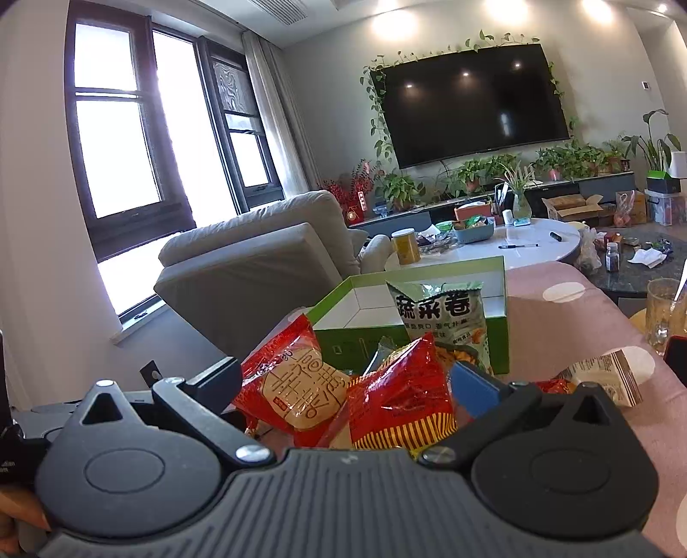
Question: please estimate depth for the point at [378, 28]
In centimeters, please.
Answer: 210.8

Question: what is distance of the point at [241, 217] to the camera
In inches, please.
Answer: 32.2

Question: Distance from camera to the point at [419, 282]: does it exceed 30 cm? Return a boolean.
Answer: True

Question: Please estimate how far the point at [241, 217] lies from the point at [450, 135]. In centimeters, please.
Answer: 214.3

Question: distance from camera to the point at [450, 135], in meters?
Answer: 2.308

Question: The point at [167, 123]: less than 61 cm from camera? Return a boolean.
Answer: False

